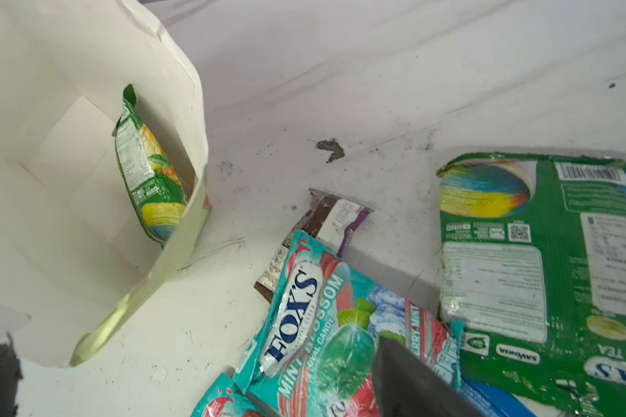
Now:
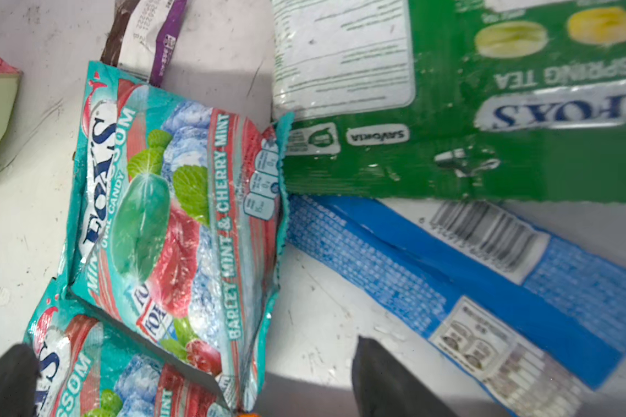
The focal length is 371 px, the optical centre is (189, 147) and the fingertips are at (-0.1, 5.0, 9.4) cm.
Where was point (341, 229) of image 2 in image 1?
[487, 408]
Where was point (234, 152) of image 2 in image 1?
[425, 334]
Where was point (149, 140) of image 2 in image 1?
[356, 304]
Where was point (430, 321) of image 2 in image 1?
out of view
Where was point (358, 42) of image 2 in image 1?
[511, 294]
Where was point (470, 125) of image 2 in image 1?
[581, 368]
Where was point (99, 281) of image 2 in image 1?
[294, 389]
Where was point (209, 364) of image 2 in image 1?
out of view
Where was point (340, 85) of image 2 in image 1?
[497, 315]
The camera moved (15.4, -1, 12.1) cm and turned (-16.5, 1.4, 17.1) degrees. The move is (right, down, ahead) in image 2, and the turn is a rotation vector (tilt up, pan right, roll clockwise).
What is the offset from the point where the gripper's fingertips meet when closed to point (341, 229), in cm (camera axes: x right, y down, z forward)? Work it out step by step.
Same point in image 1: (487, 408)
Lens distortion: small
Corrected for the turn = (487, 408) rotated by (16.5, -1.4, -17.1) degrees = (482, 190)
Parallax in x = 482 − 341 = 141 px
Pixels from centre = 482 − 189 = 293 px
Depth = (focal length × move right − pixels from centre × move ahead) / parallax = (371 × 15.4 − 293 × 12.1) / 141 = (5713.4 − 3545.3) / 141 = 2168.1 / 141 = 15.4 cm
Right of the camera ≈ 6.3 cm
Down from the camera ≈ 3.2 cm
From the fingertips = (right, down, depth) − fingertips = (6.3, 3.2, 15.4) − (-0.1, 5.0, 9.4) = (6.4, -1.8, 6.0) cm
Between the fingers? no
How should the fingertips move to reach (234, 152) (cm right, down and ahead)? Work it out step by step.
Same point in image 1: (425, 334)
Lens distortion: small
Corrected for the turn = (425, 334) rotated by (16.5, -1.4, -17.1) degrees = (423, 146)
Parallax in x = 423 − 234 = 189 px
Pixels from centre = 423 − 189 = 234 px
Depth = (focal length × move right − pixels from centre × move ahead) / parallax = (371 × 15.4 − 234 × 12.1) / 189 = (5713.4 − 2831.4) / 189 = 2882 / 189 = 15.2 cm
Right of the camera = (x − centre x) × depth / focal length = (234 − 189) × 15.2 / 371 = 1.8 cm
Down from the camera = (y − centre y) × depth / focal length = (152 − 147) × 15.2 / 371 = 0.2 cm
From the fingertips = (right, down, depth) − fingertips = (1.8, 0.2, 15.2) − (-0.1, 5.0, 9.4) = (1.9, -4.8, 5.8) cm
Between the fingers? no
